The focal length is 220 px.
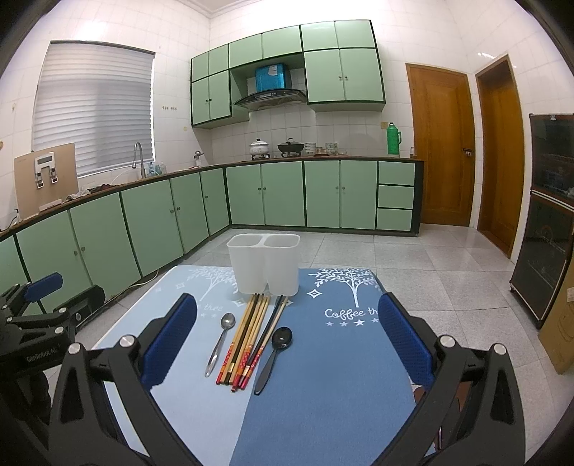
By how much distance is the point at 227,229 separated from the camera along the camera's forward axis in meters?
2.600

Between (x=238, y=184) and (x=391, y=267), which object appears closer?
(x=391, y=267)

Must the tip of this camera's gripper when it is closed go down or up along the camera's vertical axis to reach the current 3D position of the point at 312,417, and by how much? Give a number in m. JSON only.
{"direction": "down", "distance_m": 0.196}

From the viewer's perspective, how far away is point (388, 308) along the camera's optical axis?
0.099m

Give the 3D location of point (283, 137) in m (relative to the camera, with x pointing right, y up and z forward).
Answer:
(-0.060, 1.228, 2.605)

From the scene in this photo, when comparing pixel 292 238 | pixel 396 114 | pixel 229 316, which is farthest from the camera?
pixel 396 114

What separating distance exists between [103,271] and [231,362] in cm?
141.1

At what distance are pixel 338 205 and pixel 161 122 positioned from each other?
7.234ft

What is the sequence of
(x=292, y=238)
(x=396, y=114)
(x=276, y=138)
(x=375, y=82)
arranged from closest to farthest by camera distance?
(x=292, y=238) → (x=375, y=82) → (x=396, y=114) → (x=276, y=138)

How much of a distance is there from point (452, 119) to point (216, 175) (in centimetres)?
292.4

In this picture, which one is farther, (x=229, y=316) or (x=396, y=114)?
(x=396, y=114)

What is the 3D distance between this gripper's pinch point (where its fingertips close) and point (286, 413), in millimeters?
213

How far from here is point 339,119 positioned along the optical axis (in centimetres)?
231.5

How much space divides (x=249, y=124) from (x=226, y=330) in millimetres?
2858

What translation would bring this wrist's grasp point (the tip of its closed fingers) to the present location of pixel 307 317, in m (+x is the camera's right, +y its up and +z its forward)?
(0.036, -0.123, 0.273)

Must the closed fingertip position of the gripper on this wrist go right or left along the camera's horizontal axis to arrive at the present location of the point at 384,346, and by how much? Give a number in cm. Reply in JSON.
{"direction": "right", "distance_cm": 16.0}

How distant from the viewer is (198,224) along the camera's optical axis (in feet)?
6.674

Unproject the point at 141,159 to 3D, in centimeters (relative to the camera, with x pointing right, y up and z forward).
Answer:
(-141.5, 72.6, 168.6)

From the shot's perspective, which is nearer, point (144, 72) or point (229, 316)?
point (229, 316)

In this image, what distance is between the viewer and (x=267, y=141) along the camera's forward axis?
2681 millimetres

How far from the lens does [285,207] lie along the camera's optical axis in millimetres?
2342

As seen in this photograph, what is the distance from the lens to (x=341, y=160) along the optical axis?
198.4 centimetres

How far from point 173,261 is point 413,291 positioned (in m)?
1.921

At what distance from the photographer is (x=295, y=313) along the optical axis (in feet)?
1.363

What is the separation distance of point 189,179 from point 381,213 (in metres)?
1.873

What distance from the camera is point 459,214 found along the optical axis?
7.213 feet

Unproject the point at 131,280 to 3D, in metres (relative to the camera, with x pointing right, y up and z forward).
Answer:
(-1.179, -0.345, 1.322)
